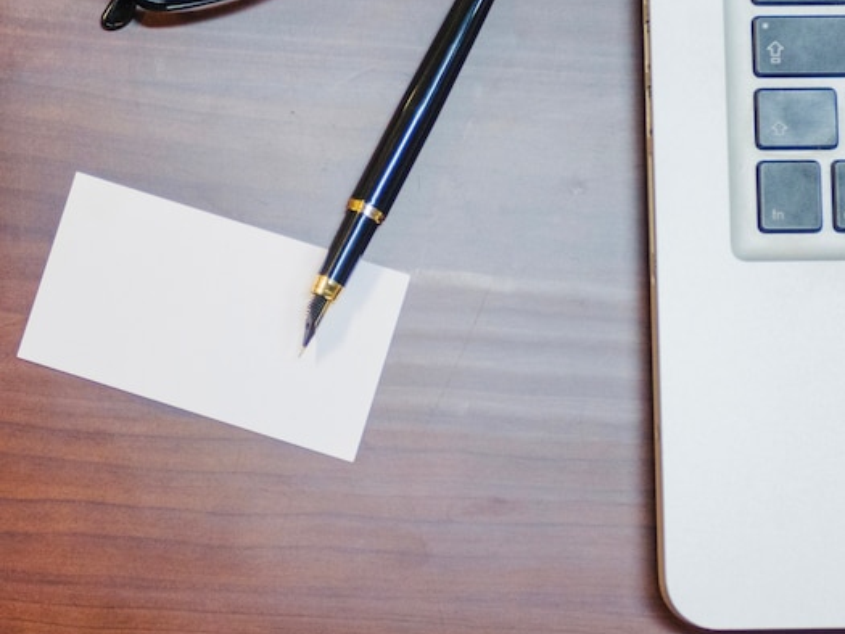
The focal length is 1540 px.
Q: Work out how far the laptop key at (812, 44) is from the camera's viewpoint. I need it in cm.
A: 38.1 cm.
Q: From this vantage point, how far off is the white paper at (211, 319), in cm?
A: 40.4 cm.
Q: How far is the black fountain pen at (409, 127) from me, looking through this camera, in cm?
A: 39.8 cm.
